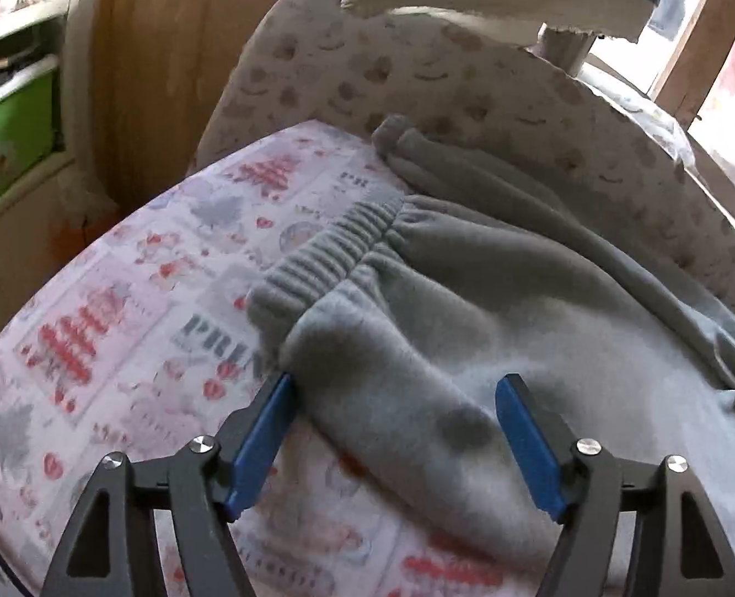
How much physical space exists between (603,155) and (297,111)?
0.389 meters

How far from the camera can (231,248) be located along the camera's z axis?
161mm

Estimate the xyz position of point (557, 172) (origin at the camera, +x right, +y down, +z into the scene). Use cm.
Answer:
(22.4, -15.0, 33.7)

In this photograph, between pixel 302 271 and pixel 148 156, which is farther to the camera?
pixel 148 156

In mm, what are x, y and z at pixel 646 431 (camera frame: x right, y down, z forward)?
(164, 83, 140)

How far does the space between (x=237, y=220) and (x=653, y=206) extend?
17.95 inches

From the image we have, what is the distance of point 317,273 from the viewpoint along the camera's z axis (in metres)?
0.139

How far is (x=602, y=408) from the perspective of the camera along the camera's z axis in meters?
0.142

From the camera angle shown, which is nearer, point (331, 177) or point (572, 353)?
point (572, 353)

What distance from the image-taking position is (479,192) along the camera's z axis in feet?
0.762

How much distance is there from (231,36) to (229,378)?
694mm

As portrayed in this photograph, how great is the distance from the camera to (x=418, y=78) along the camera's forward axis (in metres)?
0.321

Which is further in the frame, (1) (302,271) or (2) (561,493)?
(1) (302,271)

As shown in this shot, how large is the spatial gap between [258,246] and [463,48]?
1.011 feet

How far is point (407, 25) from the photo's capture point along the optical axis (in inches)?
11.04

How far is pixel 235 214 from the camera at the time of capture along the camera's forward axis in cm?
17.7

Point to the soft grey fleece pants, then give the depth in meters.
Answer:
(506, 317), 0.164 meters

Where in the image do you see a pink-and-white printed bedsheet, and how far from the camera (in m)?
[119, 317], 0.116 m

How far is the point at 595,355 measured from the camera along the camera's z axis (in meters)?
0.160
